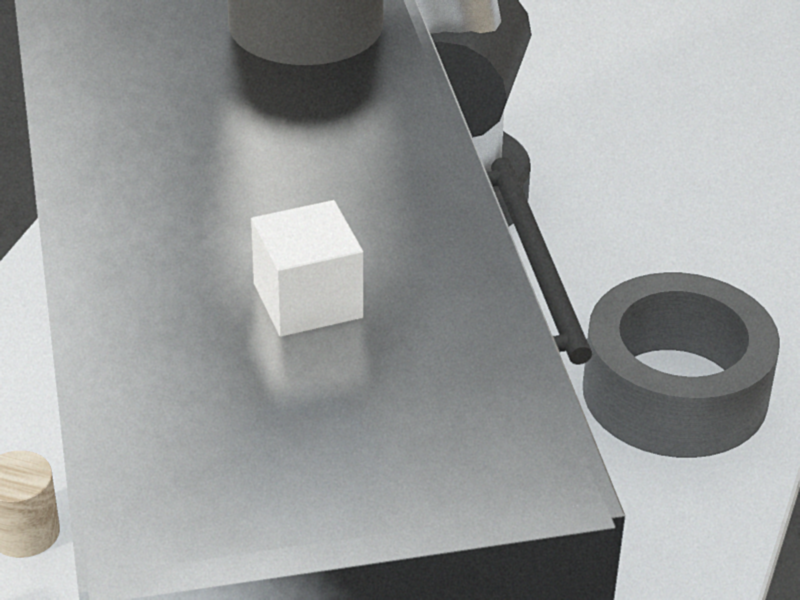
Query: Of the spot at pixel (x=474, y=104) and the block located at (x=307, y=268), is the latter farther from the camera?
[A] No
[B] Yes
Result: A
Query: At what distance from the camera does the spot at pixel (x=237, y=212) appear?
[A] 82.4 centimeters
[B] 19.9 centimeters
[C] 40.5 centimeters
Result: A
Query: Judge whether the spot at pixel (x=602, y=417) lies more than 280 centimeters away from the camera.
[A] Yes
[B] No
Result: B
Query: How far is the spot at pixel (x=237, y=212) away from the spot at pixel (x=637, y=325)?
[A] 85.0 centimeters
[B] 40.3 centimeters
Result: B
Query: What depth would a depth sensor at the camera report for the spot at pixel (x=637, y=325)?
[A] 67.0 centimeters
[B] 348.7 centimeters
[C] 201.2 centimeters
[D] 116.1 centimeters
Result: D
Query: From where this photo was taken, how far away is the spot at pixel (x=139, y=309)?
[A] 35.2 centimeters
[B] 77.4 centimeters
Result: B
Query: how far away is the spot at pixel (x=530, y=62) from the camera in this shot
[A] 142.7 centimeters
[B] 278.1 centimeters
Result: A
